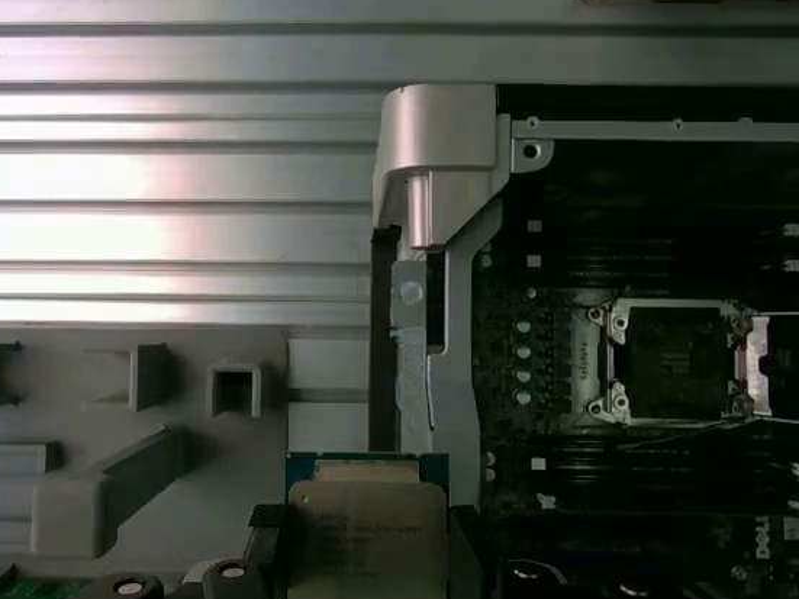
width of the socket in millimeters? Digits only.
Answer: 74
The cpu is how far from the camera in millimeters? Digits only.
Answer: 152
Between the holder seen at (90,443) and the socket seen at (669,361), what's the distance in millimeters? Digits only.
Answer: 354
